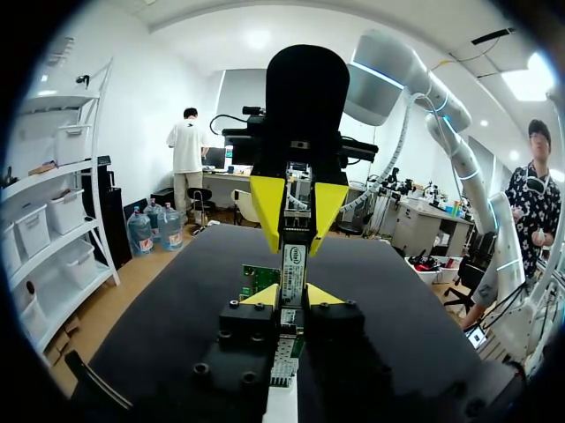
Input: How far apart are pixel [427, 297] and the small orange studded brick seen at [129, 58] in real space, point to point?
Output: small orange studded brick not found
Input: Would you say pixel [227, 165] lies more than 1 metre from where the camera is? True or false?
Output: true
